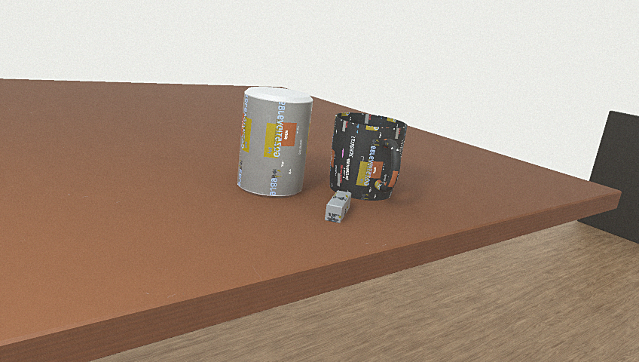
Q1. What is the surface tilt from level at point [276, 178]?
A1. about 90 deg

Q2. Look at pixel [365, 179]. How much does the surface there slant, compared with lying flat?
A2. about 85 deg

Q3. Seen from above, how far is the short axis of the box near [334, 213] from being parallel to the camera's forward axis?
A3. about 76 deg

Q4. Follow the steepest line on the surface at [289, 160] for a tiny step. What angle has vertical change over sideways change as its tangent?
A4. about 90 deg

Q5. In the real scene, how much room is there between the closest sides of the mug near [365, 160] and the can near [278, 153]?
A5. about 34 mm

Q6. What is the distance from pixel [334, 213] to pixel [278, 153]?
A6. about 89 mm

